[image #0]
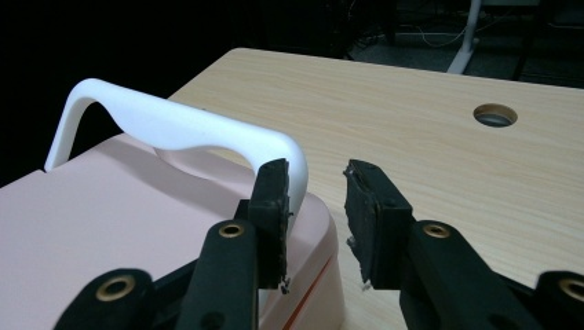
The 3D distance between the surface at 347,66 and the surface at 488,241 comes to 37.4 centimeters.
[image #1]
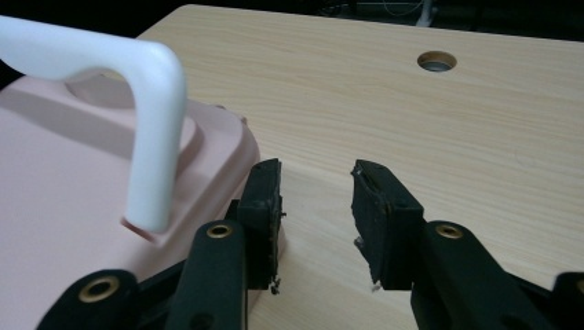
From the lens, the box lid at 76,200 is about 14.6 centimeters away.
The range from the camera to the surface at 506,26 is 147.7 centimeters.
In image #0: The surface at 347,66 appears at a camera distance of 54.6 centimeters.
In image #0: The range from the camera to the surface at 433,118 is 41.1 centimeters.
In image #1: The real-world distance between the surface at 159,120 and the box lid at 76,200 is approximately 6.9 centimeters.
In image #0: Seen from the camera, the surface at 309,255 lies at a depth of 15.9 centimeters.
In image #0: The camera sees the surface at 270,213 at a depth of 7.3 centimeters.
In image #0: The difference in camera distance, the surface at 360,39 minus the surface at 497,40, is 30.9 centimeters.
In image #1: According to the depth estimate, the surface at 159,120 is 11.9 centimeters from the camera.
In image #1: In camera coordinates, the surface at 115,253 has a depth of 12.6 centimeters.
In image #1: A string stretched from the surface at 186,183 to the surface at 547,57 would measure 46.3 centimeters.
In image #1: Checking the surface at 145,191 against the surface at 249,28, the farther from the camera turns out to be the surface at 249,28.
